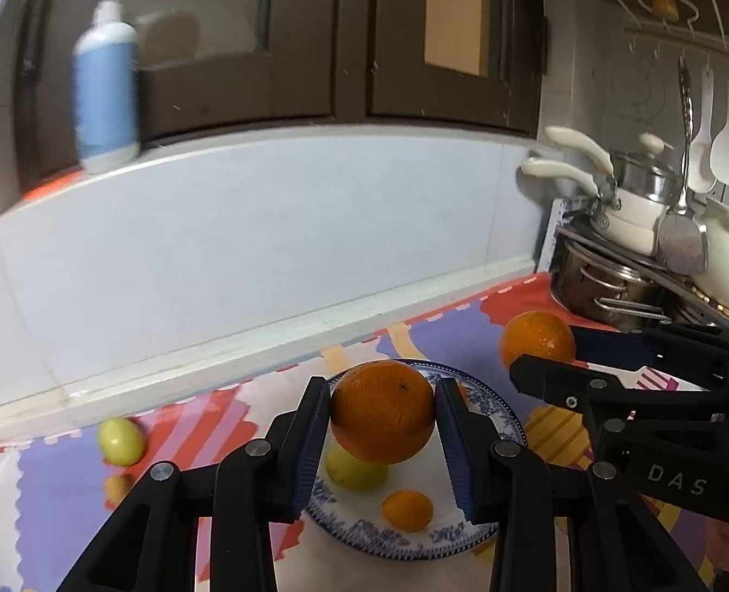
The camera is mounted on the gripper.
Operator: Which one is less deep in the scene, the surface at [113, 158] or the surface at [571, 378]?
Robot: the surface at [571, 378]
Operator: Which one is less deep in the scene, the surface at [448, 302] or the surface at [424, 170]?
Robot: the surface at [424, 170]
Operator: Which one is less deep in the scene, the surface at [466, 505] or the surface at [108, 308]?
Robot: the surface at [466, 505]
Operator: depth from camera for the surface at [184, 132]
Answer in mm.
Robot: 264 mm
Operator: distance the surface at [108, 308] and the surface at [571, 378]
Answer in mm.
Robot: 342 mm
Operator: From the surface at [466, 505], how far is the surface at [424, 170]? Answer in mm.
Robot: 340 mm
